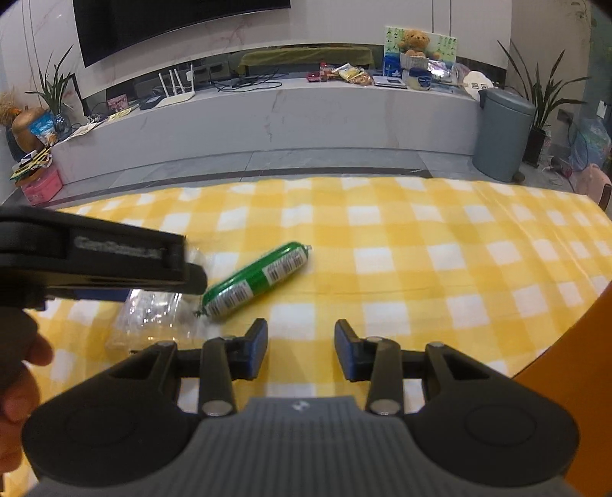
Compared with the point at (182, 158), is the point at (233, 294) farther from the camera? (Y/N) N.
Compared with the point at (234, 21), is the point at (65, 163) farther from the camera? (Y/N) Y.
Compared with the point at (75, 360), is the point at (141, 118) farther from the camera? (Y/N) Y.
In three-dimensional space, how far apart are the point at (233, 294) and the point at (182, 158)? Roughly is fine. About 137cm, straight-line.
How far away from the viewer does the point at (237, 42) sit? Roughly is fine. 108cm, roughly.
Please give distance of the point at (141, 118) from the point at (237, 42). Roughly is fine. They're about 60cm apart.
